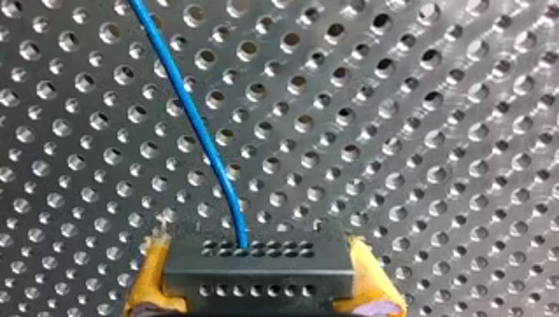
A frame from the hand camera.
What depth does the camera see the black connector @ (258,265) at?
[a] 7.6 inches [b] 22.0 inches [c] 4.5 inches [d] 13.0 inches
-> [c]
please estimate depth for the spot at pixel (395,95)
[a] 14.3 inches [b] 20.6 inches [c] 10.0 inches [d] 29.6 inches
-> [c]
How far into the scene is the spot at pixel (268,119), counting from the camera?
[a] 36.2 inches [b] 5.4 inches [c] 10.2 inches [d] 19.2 inches
-> [c]
How much more depth does the spot at pixel (261,197) have than the spot at pixel (298,0)?
[a] 1.2 inches [b] 1.8 inches
-> [b]
